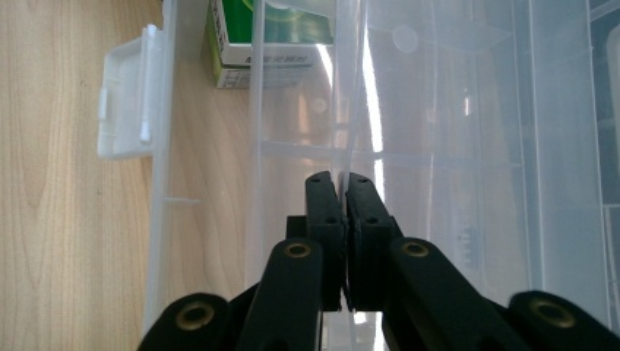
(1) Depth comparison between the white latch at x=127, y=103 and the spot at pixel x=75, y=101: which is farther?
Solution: spot at pixel x=75, y=101
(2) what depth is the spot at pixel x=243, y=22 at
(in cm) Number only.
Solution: 20.5
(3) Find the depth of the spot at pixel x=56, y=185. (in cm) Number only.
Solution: 22.1
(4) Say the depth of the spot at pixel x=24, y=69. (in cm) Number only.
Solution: 22.1
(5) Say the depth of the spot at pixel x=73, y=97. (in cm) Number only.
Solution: 23.1
